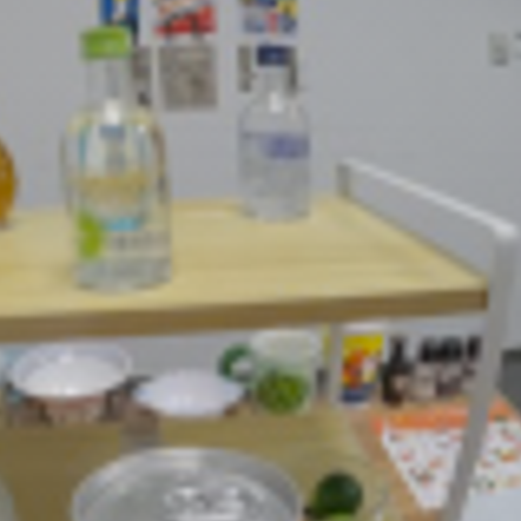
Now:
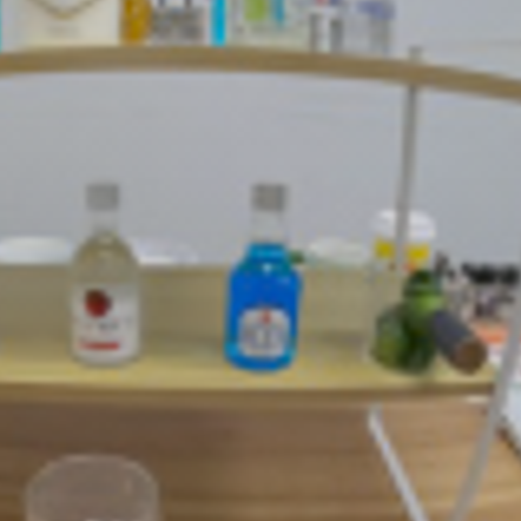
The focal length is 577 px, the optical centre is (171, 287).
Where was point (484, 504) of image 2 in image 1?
out of view
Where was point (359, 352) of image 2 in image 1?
out of view
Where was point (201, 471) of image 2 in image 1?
out of view
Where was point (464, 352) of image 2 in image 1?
out of view
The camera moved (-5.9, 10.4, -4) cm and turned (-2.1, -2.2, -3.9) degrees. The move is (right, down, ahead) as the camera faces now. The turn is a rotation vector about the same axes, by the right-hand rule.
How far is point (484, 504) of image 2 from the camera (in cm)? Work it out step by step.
In image 1: out of view, so can't triangulate
Depth by eye ≈ 41.0 cm
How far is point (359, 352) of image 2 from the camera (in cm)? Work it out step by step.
In image 1: out of view, so can't triangulate
Depth by eye ≈ 33.4 cm
